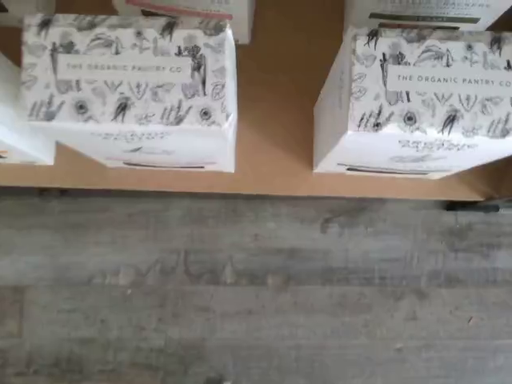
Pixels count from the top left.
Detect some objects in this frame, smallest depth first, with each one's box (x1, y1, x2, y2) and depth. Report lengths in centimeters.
1. white patterned cracker box: [22, 15, 238, 172]; 27.9 cm
2. white patterned cracker box: [314, 29, 512, 178]; 28.0 cm
3. white patterned cracker box: [0, 54, 55, 165]; 38.8 cm

